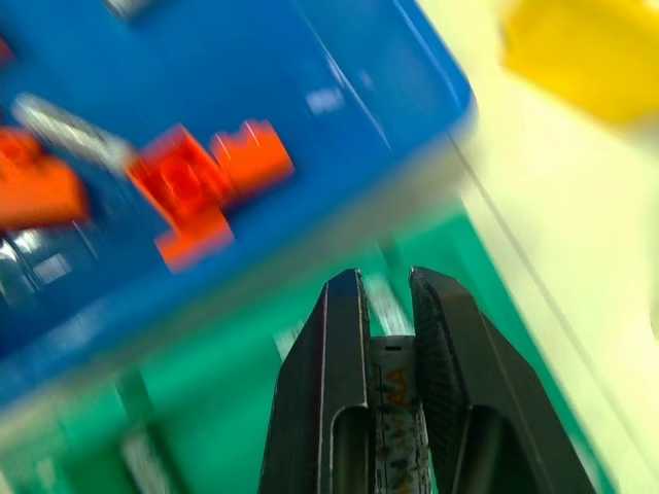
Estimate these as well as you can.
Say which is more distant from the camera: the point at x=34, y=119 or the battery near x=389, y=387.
the point at x=34, y=119

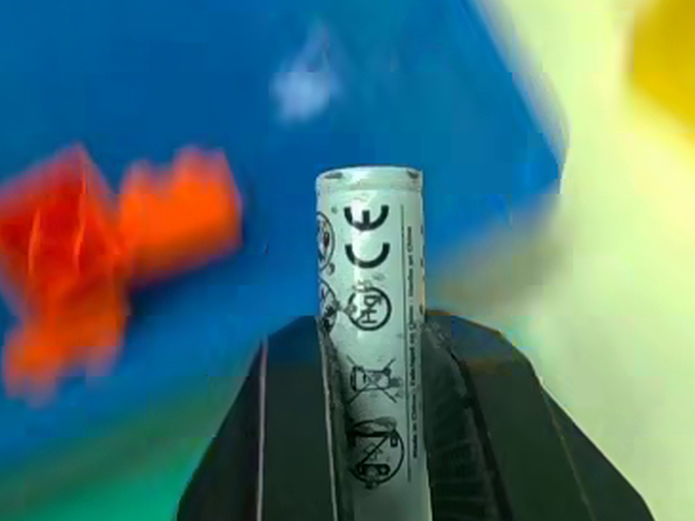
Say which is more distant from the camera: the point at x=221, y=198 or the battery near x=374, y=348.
the point at x=221, y=198

